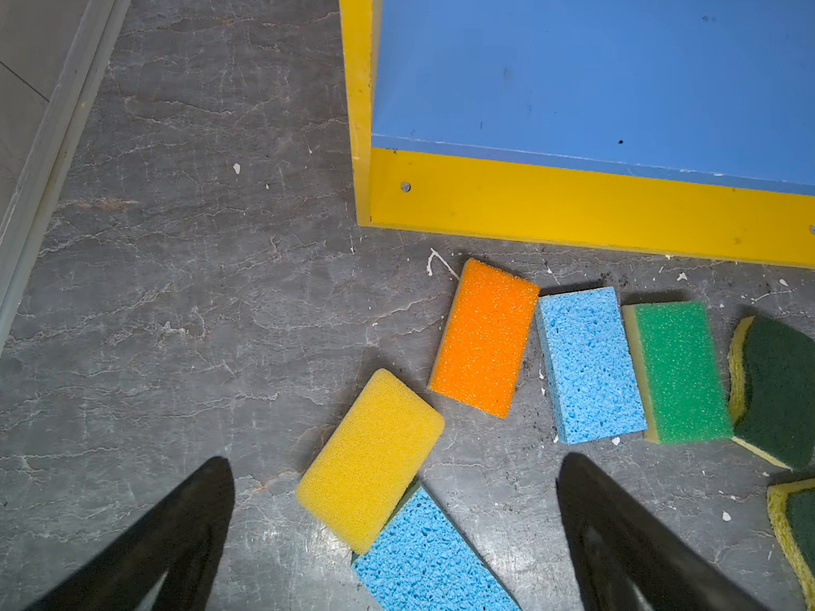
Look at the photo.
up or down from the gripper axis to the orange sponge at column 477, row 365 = down
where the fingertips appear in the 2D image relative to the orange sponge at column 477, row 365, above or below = below
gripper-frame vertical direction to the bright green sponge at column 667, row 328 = down
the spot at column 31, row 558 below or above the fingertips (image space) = below
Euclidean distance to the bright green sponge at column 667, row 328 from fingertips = 33.6 centimetres
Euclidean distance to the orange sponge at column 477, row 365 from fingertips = 22.1 centimetres
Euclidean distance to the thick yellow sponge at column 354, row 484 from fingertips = 20.5 centimetres
